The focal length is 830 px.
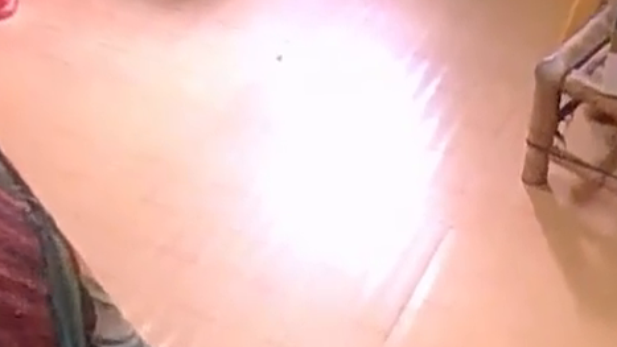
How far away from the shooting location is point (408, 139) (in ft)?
4.991

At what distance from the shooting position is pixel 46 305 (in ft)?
0.720

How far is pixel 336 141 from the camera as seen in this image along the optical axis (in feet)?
4.925

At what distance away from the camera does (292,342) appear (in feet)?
3.988

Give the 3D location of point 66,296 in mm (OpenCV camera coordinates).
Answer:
(-62, 33, 226)

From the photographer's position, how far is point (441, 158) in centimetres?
151.2

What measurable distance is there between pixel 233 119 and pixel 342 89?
0.215 m

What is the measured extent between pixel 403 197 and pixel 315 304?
0.283 m

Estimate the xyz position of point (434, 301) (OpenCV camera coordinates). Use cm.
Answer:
(19.4, 19.8, 126.0)

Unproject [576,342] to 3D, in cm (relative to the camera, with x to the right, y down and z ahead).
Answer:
(42.2, 26.5, 124.8)

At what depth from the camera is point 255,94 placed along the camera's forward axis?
1.604m

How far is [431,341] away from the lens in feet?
3.994

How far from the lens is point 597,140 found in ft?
4.515

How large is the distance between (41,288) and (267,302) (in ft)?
3.446

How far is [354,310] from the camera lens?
1.254m
